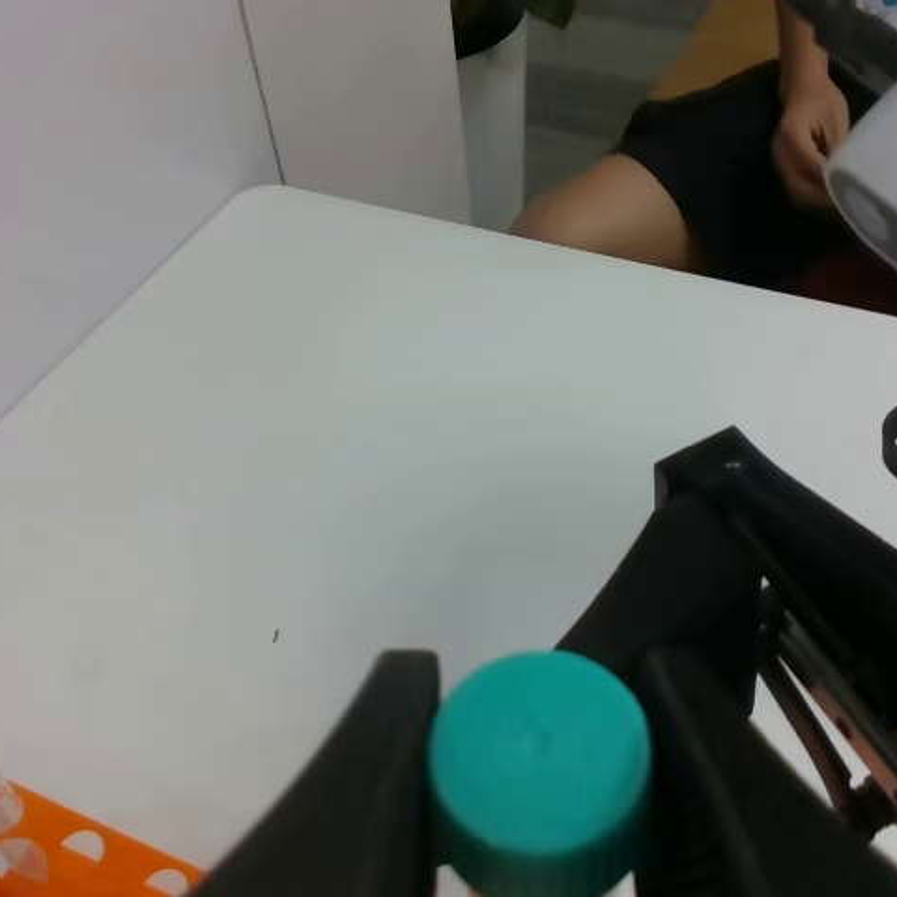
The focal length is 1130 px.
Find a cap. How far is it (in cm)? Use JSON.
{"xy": [539, 750], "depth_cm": 9.9}
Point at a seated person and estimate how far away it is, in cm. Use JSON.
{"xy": [722, 131], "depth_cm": 98.3}
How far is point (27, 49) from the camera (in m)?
0.56
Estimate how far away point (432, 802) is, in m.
0.10
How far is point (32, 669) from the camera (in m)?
0.51
